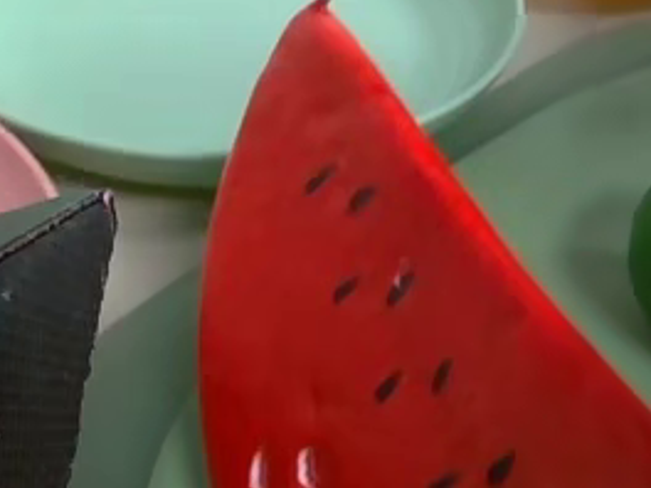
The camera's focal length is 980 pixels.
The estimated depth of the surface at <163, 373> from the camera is 19.5 cm.
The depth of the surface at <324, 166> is 16.2 cm.
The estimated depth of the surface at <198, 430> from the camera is 17.7 cm.
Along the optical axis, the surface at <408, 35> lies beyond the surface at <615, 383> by 21.7 cm.
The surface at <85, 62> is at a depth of 29.6 cm.
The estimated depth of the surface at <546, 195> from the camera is 25.8 cm.
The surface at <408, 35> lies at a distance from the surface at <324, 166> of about 17.3 cm.
